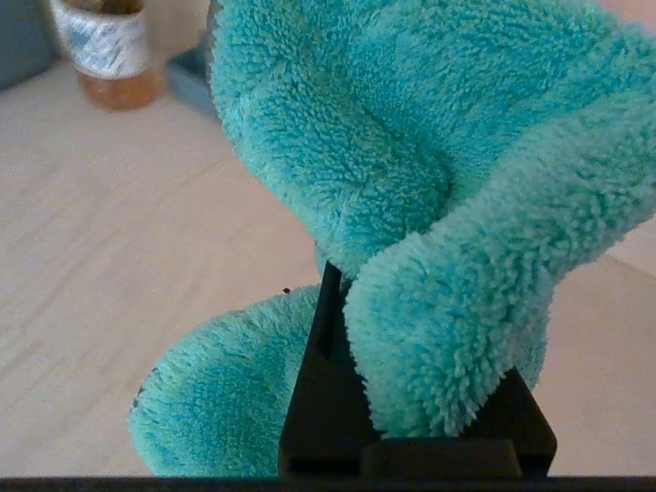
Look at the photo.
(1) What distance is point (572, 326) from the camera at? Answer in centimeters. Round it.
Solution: 38cm
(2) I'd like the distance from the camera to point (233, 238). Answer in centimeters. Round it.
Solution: 34cm
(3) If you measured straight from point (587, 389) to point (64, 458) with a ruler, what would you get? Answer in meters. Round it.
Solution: 0.36m
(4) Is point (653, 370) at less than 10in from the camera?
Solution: Nope
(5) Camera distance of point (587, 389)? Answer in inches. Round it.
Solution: 13in
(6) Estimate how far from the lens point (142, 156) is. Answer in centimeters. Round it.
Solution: 38cm
